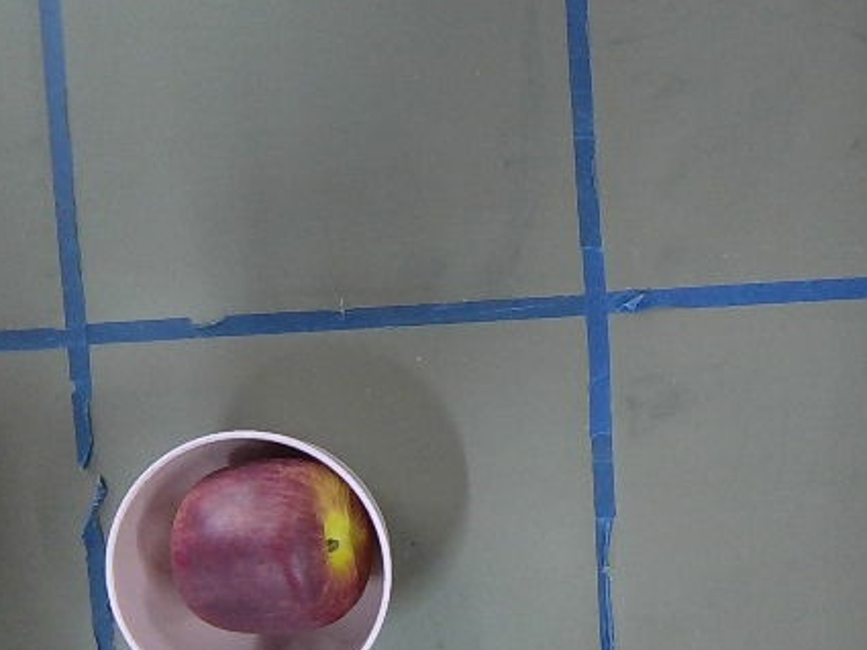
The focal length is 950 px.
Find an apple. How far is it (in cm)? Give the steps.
Pixel: (272, 540)
Edge pixels: (170, 546), (374, 546)
Size in the image = 374 - 170 = 204 px
True size ~ 8.1 cm
Depth = focal length * true size / size in the image = 950 * 8.1 / 204 = 37.7 cm
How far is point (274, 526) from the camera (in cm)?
37.3
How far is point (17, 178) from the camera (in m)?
0.434
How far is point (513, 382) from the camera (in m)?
0.439
